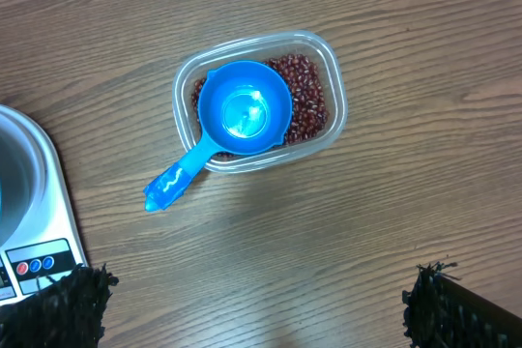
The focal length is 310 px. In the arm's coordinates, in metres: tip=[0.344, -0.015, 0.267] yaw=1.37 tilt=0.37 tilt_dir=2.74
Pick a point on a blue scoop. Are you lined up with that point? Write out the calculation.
Blue scoop: at (244, 101)
Where the gripper would land: (245, 187)
Gap right in the image: about -0.003 m
Gap up in the image: about 0.093 m
Image right, in the arm's axes = (cos(yaw), sin(yaw)) = (cos(1.37), sin(1.37)) = (0.199, 0.980)
Image up, in the arm's axes = (-sin(yaw), cos(yaw)) = (-0.980, 0.199)
Move = gap right * image right + gap up * image up = -0.003 * (0.199, 0.980) + 0.093 * (-0.980, 0.199) = (-0.092, 0.016) m
New position = tip + move = (0.344, -0.015) + (-0.092, 0.016) = (0.252, 0.001) m
Length of the move = sqrt((-0.092)^2 + 0.016^2) = 0.093 m
Lined up (within 0.02 m)? 0.093 >= 0.02, so no
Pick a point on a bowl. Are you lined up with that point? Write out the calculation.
Bowl: at (261, 47)
Where the gripper would land: (245, 187)
Gap right in the image: about 0.014 m
Gap up in the image: about 0.142 m
Image right, in the arm's axes = (cos(yaw), sin(yaw)) = (cos(1.37), sin(1.37)) = (0.199, 0.980)
Image up, in the arm's axes = (-sin(yaw), cos(yaw)) = (-0.980, 0.199)
Move = gap right * image right + gap up * image up = 0.014 * (0.199, 0.980) + 0.142 * (-0.980, 0.199) = (-0.136, 0.042) m
New position = tip + move = (0.344, -0.015) + (-0.136, 0.042) = (0.208, 0.027) m
Length of the move = sqrt((-0.136)^2 + 0.042^2) = 0.142 m
Lined up (within 0.02 m)? 0.142 >= 0.02, so no
